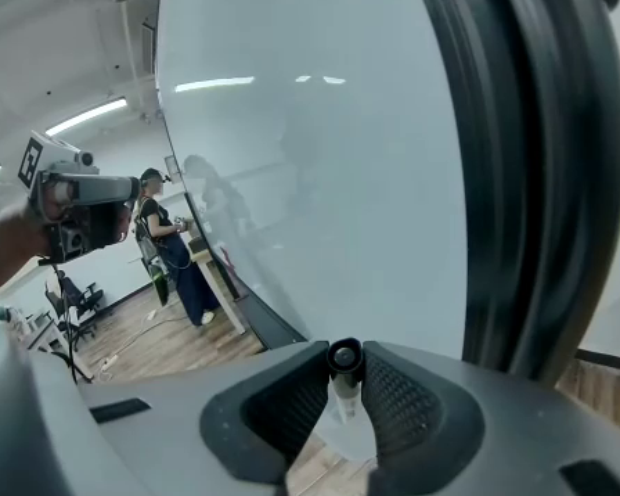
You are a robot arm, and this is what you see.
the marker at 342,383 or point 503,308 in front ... Point 503,308
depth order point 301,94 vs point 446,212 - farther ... Point 301,94
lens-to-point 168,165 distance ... 3.87 metres
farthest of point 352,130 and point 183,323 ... Point 183,323
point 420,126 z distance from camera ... 0.06 metres
